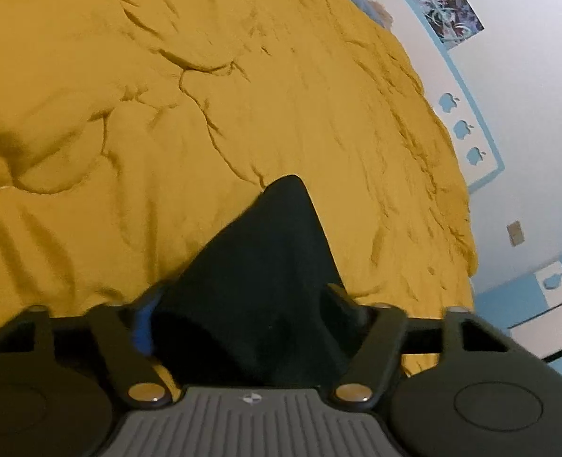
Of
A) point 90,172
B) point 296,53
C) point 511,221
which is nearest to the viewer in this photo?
point 90,172

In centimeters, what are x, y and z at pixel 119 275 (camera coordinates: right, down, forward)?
(-6.9, 2.1, 14.0)

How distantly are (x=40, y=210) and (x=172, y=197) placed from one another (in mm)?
80

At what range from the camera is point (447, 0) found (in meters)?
1.511

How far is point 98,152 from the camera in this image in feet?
0.508

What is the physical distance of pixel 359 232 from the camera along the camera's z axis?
40.5 cm

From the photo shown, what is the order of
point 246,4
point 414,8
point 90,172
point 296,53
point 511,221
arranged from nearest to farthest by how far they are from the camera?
point 90,172 < point 246,4 < point 296,53 < point 414,8 < point 511,221

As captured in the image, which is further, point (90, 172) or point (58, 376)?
point (90, 172)

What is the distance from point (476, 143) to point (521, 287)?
42.57 inches

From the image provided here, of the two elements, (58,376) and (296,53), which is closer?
(58,376)

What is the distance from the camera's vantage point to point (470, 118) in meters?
1.744

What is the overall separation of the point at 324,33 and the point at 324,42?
0.082 meters

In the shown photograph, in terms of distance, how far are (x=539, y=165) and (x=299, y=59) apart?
2.011 m

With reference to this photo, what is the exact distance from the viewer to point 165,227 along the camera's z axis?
0.578ft

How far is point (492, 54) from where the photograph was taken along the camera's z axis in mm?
1570

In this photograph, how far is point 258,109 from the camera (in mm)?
326

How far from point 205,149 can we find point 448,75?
192.6cm

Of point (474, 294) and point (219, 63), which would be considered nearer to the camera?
point (219, 63)

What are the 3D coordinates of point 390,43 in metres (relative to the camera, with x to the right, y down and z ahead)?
(0.498, -0.801, 1.352)

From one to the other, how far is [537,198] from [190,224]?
7.845 ft

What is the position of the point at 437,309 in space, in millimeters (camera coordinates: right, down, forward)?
(285, 149, 588)

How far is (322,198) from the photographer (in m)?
0.356

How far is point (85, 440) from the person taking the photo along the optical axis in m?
0.047
